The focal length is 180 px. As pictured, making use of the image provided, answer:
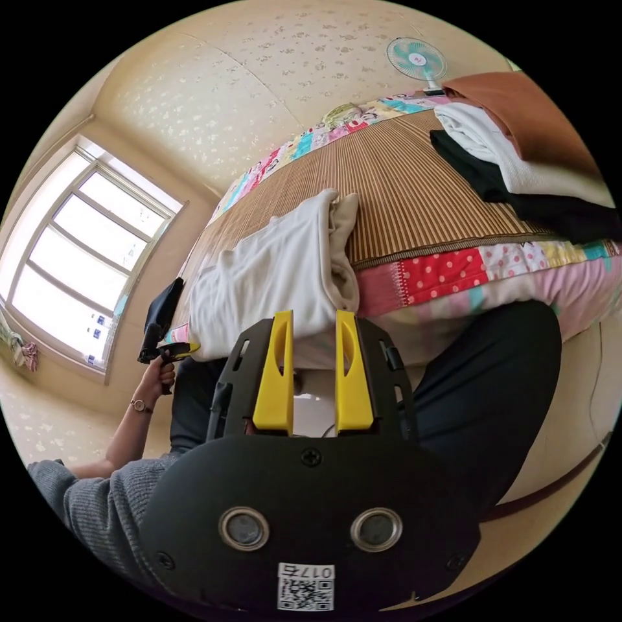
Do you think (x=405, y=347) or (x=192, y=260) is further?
(x=192, y=260)

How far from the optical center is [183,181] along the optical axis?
1.364m

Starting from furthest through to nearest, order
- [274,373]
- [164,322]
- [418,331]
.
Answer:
[164,322] > [418,331] > [274,373]

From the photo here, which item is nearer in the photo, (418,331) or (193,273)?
(418,331)

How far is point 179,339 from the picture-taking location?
1.927ft

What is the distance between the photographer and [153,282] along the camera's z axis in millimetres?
1232

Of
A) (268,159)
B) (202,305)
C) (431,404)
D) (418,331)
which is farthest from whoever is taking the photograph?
(268,159)

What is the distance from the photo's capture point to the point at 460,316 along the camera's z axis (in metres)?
0.187

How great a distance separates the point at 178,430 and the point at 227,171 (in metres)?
2.093

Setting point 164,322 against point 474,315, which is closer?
point 474,315

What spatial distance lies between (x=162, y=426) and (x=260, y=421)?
6.205 ft

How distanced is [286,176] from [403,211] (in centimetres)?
64.5

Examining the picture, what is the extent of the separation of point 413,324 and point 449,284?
0.070 meters

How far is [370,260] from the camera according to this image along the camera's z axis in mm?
234

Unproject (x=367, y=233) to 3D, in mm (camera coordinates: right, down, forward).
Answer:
(84, -133, 258)

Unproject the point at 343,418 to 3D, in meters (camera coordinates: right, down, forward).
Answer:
(0.011, 0.036, 0.061)

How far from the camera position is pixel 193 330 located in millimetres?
454

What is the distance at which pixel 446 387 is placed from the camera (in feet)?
0.509

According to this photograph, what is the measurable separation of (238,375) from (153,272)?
1.856m

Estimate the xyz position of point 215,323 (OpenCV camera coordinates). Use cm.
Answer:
(-23.0, 1.0, 39.5)

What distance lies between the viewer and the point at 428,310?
0.199m

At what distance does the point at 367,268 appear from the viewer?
0.235 metres

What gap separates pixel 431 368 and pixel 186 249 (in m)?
2.008
